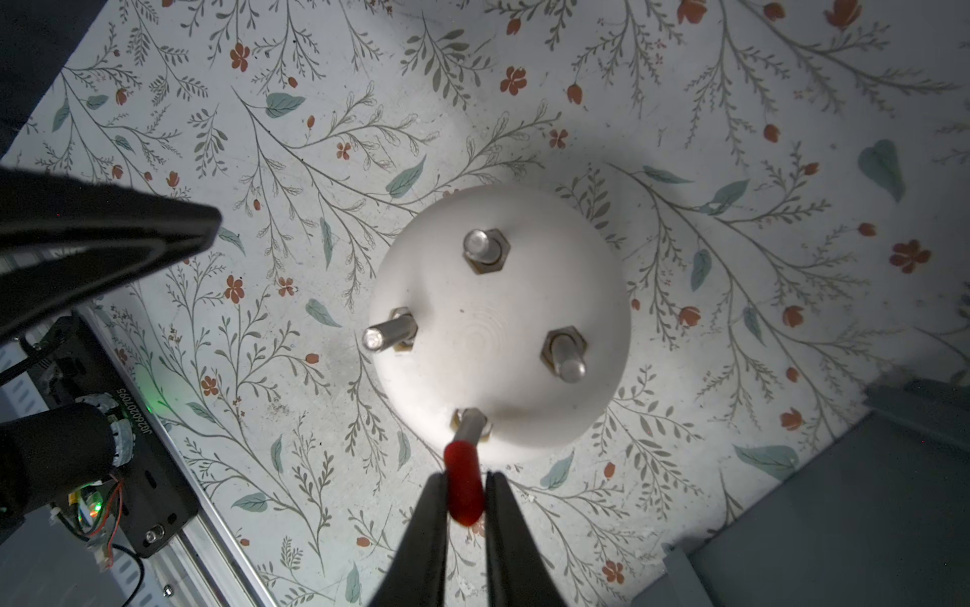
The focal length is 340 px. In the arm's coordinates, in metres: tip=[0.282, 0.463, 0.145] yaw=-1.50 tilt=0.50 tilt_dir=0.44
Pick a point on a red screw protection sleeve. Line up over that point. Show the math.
Red screw protection sleeve: pixel (461, 488)
Where the gripper would land: (472, 491)
Offset right in the image ≈ 0.001 m
Offset up in the image ≈ 0.008 m
Image right, in the arm's axes = (cos(yaw), sin(yaw)) = (cos(-1.50), sin(-1.50)) = (0.071, -0.997)
Image up, in the arm's axes = (-sin(yaw), cos(yaw)) = (0.997, 0.071)
Move = offset right × image right + offset up × image up = 0.001 × (0.071, -0.997) + 0.008 × (0.997, 0.071) = (0.008, 0.000) m
New position = tip + move = (0.282, 0.463) + (0.008, 0.000) = (0.290, 0.463) m
Length of the move = √(0.008² + 0.000²) = 0.008 m
Already lined up (within 0.02 m)? 0.008 < 0.02, so yes
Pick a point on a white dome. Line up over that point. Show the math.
White dome: pixel (499, 325)
Where the gripper would land: (472, 491)
Offset right in the image ≈ 0.006 m
Offset up in the image ≈ 0.043 m
Image right, in the arm's axes = (cos(yaw), sin(yaw)) = (cos(-1.50), sin(-1.50)) = (0.071, -0.997)
Image up, in the arm's axes = (-sin(yaw), cos(yaw)) = (0.997, 0.071)
Move = offset right × image right + offset up × image up = 0.006 × (0.071, -0.997) + 0.043 × (0.997, 0.071) = (0.043, -0.003) m
New position = tip + move = (0.282, 0.463) + (0.043, -0.003) = (0.325, 0.460) m
Length of the move = √(0.043² + (-0.003)²) = 0.043 m
Already lined up (within 0.02 m)? 0.043 ≥ 0.02, so no
